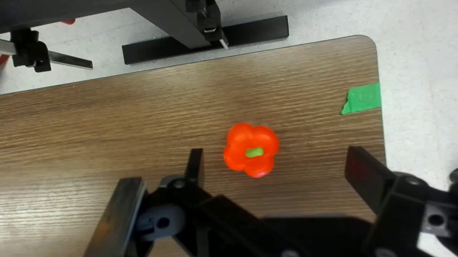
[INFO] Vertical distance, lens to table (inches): 11.3
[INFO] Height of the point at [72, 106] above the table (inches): 0.0
